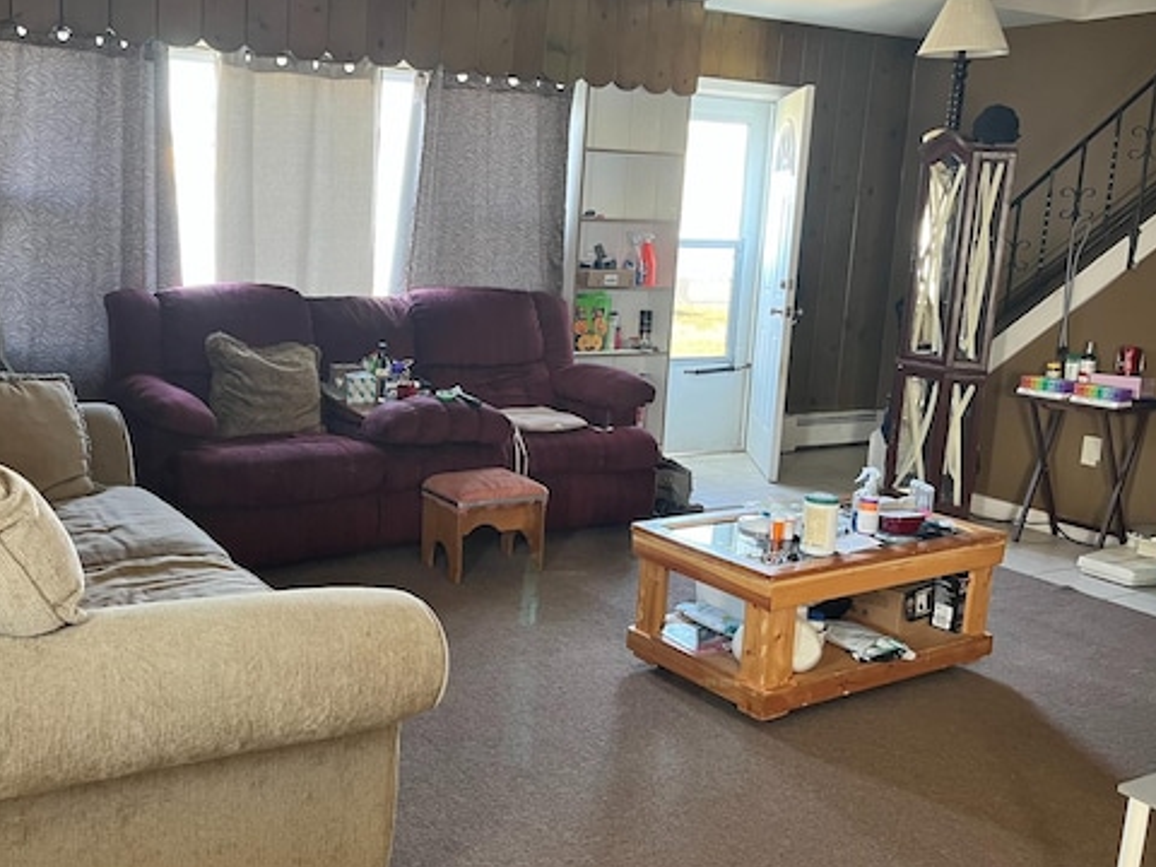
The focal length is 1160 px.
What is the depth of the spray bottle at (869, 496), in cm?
343.6
